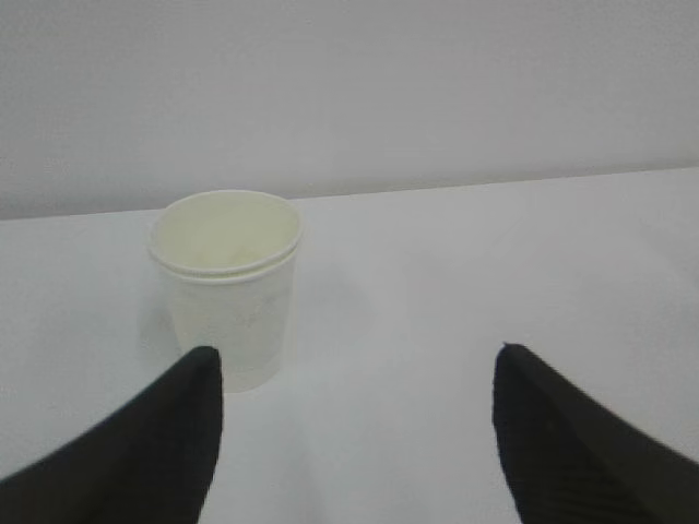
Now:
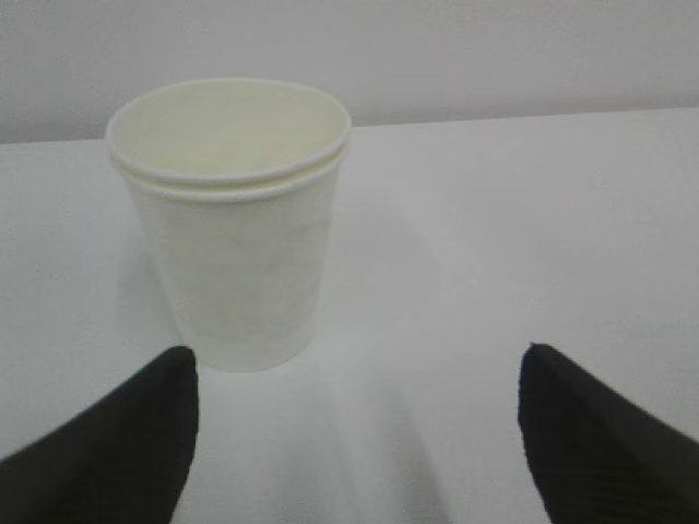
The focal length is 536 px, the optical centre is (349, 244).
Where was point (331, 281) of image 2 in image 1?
[295, 326]
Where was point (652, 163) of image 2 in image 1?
[548, 227]
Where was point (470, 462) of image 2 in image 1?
[383, 449]
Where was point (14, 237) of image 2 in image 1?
[56, 296]
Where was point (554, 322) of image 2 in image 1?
[453, 354]
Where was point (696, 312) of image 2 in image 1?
[555, 345]
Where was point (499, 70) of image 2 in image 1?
[433, 151]
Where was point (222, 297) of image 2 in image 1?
[218, 342]
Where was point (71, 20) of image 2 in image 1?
[94, 123]
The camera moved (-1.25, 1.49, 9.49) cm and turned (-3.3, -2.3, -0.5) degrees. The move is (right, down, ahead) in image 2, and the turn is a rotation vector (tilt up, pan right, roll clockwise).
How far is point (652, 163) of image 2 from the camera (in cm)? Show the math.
Match in image 1: (548, 227)
Lens distortion: small
With the camera's turn undone = (548, 227) rotated by (3.3, 2.3, 0.5) degrees = (574, 197)
Parallax in x = 574 - 652 = -78 px
Pixels from centre = 574 - 349 = 225 px
Depth = (focal length * move right - pixels from centre * move ahead) / parallax = (536 * (-1.25) - 225 * 9.49) / (-78) = (-670 - 2135.25) / (-78) = -2805.25 / (-78) = 36.0 cm
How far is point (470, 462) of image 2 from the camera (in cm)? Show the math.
Match in image 1: (383, 449)
Lens distortion: small
With the camera's turn undone = (383, 449) rotated by (3.3, 2.3, 0.5) degrees = (402, 415)
Parallax in x = 402 - 470 = -68 px
Pixels from centre = 402 - 349 = 53 px
Depth = (focal length * move right - pixels from centre * move ahead) / parallax = (536 * (-1.25) - 53 * 9.49) / (-68) = (-670 - 502.97) / (-68) = -1172.97 / (-68) = 17.2 cm
